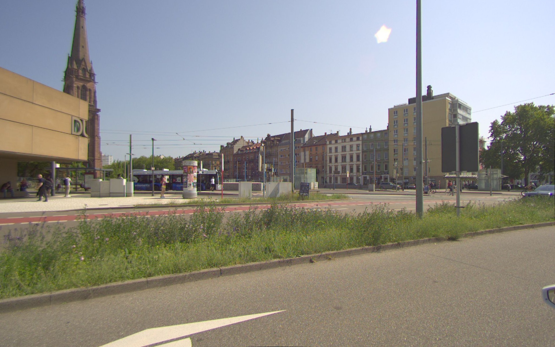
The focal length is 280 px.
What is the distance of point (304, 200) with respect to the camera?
18733 millimetres

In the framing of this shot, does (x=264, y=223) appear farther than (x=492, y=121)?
No

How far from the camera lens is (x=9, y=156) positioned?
2045 cm

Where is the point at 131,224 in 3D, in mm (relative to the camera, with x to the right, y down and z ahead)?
(-2802, 882, 5387)

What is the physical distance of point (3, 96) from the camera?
16.7 meters

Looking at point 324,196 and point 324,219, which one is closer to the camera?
point 324,219

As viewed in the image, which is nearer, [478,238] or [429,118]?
[478,238]

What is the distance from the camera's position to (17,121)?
1761 centimetres

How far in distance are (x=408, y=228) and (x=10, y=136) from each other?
22.2m

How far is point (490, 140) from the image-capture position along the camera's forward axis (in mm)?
71791

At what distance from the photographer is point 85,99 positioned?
23.3m

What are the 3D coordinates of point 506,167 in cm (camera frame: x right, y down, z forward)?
(5241, -171, 6587)

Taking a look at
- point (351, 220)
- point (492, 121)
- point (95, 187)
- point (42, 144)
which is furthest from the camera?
point (492, 121)

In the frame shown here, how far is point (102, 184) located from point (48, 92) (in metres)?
7.24

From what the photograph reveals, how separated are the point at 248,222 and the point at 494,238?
6.17 metres

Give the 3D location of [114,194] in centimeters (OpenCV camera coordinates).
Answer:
(-1337, 149, 2306)

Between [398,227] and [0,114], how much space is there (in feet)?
71.9

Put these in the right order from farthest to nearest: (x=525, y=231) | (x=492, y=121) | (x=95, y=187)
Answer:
(x=492, y=121), (x=95, y=187), (x=525, y=231)

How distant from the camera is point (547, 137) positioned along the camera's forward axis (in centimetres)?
6306

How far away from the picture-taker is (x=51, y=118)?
20.1 meters

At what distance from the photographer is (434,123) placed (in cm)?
7533

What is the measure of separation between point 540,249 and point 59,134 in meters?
26.5

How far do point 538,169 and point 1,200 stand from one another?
101640 millimetres
